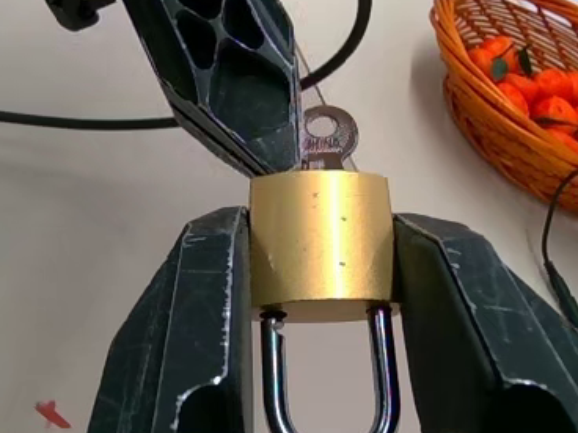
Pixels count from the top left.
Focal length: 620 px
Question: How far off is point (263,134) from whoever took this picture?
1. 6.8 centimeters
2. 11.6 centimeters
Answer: 2.

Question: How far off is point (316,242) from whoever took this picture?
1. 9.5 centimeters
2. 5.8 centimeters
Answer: 1.

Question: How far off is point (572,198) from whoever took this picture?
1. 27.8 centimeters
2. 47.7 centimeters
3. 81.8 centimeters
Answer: 2.

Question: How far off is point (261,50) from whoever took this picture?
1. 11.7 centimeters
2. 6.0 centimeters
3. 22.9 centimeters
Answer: 1.

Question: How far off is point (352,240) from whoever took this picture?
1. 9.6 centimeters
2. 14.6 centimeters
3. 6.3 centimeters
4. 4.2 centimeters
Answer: 1.

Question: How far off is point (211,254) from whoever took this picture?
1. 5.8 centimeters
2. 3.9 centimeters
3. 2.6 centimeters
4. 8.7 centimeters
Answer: 4.

